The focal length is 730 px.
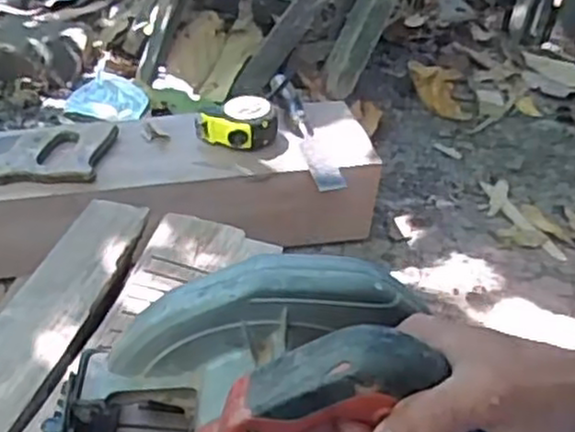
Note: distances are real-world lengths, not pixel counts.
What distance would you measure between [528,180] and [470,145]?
0.122 m

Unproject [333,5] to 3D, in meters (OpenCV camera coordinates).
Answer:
(0.083, -0.393, 1.412)

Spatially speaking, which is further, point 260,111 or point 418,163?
point 418,163

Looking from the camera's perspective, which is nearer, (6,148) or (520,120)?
(6,148)

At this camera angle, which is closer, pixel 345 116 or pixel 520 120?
pixel 345 116

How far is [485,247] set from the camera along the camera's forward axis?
3.592ft

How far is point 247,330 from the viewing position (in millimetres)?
404

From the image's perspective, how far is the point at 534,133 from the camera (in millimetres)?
1327

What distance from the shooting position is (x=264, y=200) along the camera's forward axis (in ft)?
3.291

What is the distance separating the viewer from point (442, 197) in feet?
3.932

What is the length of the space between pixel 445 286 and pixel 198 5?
885 millimetres

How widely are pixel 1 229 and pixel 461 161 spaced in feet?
2.467

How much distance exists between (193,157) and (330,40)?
1.796 feet

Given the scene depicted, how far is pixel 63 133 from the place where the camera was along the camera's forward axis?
3.305 ft

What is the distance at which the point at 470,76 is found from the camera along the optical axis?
1.460 meters

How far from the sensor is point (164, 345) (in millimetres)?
412

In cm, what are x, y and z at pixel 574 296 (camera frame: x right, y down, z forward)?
(38.2, 10.9, 103.0)

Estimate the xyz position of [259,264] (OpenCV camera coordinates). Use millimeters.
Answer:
(-15, 27, 398)

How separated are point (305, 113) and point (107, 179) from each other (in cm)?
30.6

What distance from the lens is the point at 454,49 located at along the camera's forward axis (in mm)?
1541

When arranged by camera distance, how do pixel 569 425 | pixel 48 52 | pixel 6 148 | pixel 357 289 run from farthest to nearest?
1. pixel 48 52
2. pixel 6 148
3. pixel 357 289
4. pixel 569 425

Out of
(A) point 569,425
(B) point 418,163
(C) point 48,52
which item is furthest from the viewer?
(C) point 48,52

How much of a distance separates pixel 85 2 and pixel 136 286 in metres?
1.294
